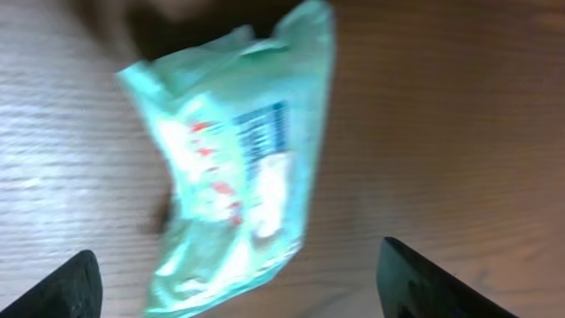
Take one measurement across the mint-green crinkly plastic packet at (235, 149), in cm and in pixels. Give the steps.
Real span ~ 10.2 cm
Opposite edges: (224, 35), (250, 289)
Span in pixels = sqrt((250 - 224)**2 + (289 - 35)**2) = 255 px
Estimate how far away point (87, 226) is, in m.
0.161
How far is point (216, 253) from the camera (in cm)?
14.7
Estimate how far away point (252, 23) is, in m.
0.142
